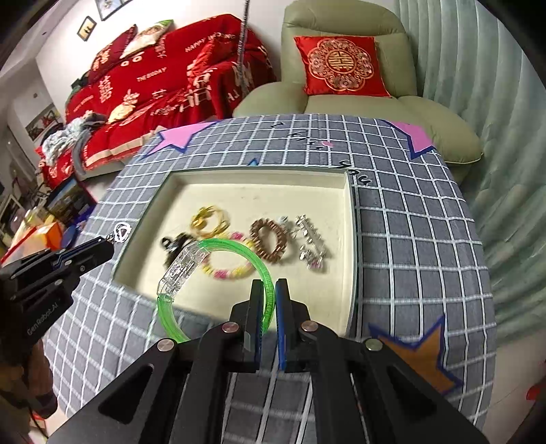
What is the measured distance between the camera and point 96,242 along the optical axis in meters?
0.142

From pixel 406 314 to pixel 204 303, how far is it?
23.1cm

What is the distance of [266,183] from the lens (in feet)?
1.032

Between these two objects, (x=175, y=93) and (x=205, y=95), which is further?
(x=175, y=93)

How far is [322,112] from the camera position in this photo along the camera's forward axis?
67.8 centimetres

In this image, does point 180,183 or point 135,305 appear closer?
point 135,305

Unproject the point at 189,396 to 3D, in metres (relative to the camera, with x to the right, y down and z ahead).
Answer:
(-0.020, 0.042, 0.040)

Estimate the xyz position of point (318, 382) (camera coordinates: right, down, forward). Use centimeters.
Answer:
(1.5, 4.4, 4.9)

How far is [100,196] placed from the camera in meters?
1.258

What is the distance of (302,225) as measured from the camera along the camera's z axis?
263mm

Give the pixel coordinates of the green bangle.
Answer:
[259, 266]

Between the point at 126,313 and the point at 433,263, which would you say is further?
the point at 126,313

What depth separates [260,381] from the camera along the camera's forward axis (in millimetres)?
172

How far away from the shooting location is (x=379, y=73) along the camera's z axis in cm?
68.4

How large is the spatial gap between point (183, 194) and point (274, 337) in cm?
27.1

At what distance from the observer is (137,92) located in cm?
122.1

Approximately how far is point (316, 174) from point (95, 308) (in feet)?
1.332

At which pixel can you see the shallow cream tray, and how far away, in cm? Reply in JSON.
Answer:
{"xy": [345, 239], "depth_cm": 24.5}

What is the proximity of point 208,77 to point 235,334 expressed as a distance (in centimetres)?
97.5
